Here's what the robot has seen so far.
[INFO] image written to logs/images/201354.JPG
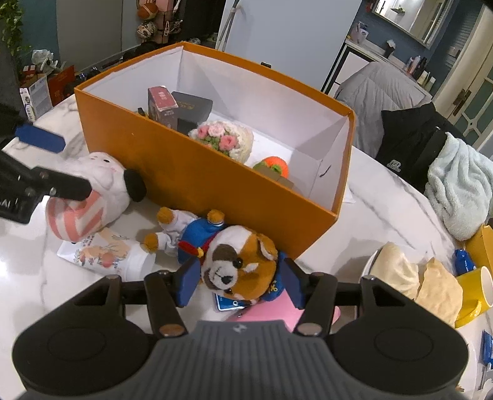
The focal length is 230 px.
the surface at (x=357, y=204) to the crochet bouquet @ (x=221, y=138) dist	241 mm
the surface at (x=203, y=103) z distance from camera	340 mm
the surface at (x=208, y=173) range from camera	183 mm
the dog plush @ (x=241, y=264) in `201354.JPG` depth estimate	181 mm
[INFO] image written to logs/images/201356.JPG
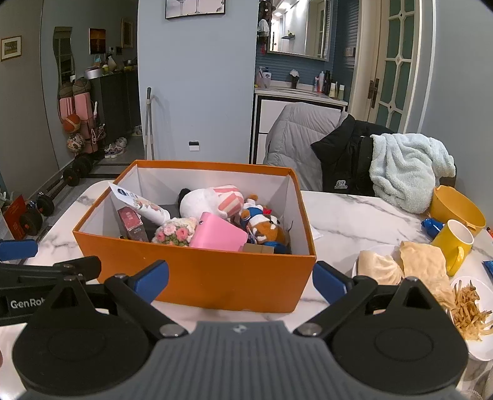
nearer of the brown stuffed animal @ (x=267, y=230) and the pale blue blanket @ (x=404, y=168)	The brown stuffed animal
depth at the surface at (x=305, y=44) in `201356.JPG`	1895 mm
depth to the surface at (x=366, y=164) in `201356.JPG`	617 mm
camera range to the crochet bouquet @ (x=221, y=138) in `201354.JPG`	238 mm
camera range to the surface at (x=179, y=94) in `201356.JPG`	1605 mm
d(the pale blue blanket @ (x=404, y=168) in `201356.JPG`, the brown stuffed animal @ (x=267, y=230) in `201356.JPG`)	466 mm
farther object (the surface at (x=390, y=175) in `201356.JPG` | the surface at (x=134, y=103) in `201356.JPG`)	The surface at (x=134, y=103) in `201356.JPG`
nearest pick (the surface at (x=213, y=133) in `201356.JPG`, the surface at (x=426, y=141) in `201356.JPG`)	The surface at (x=426, y=141) in `201356.JPG`
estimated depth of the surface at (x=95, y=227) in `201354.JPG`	172 mm
